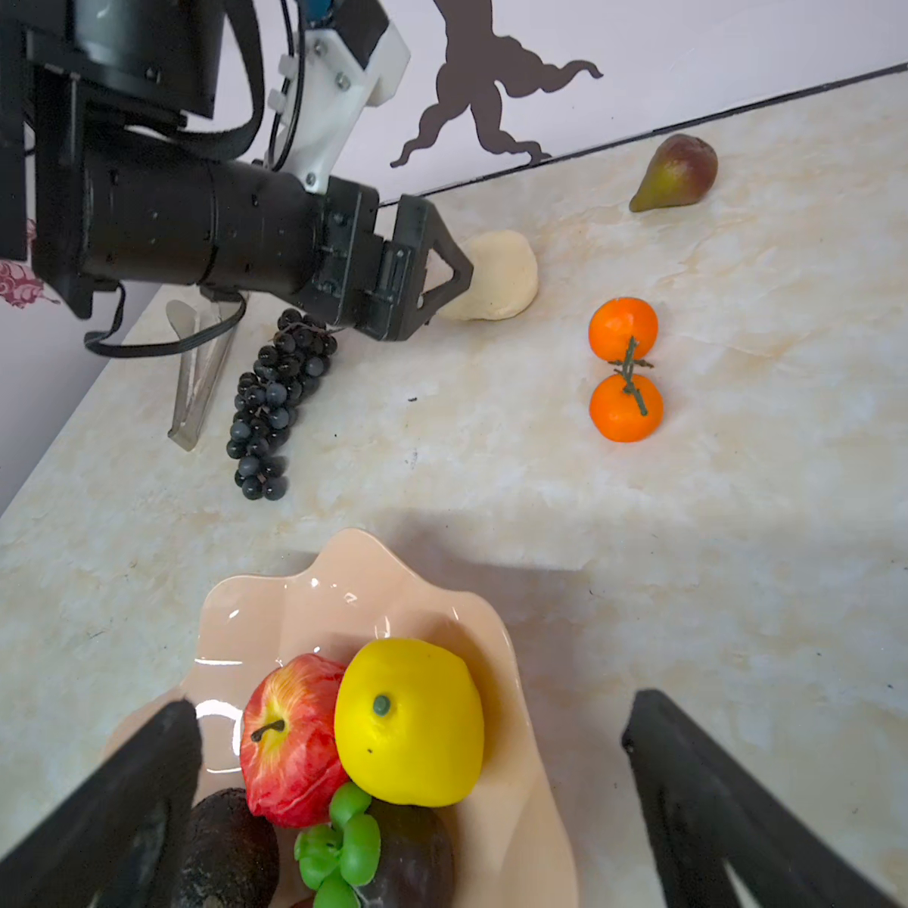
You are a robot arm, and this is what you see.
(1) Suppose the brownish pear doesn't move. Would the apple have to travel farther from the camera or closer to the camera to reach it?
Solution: farther
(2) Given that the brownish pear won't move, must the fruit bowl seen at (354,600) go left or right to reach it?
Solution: right
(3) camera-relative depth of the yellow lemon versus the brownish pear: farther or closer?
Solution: closer
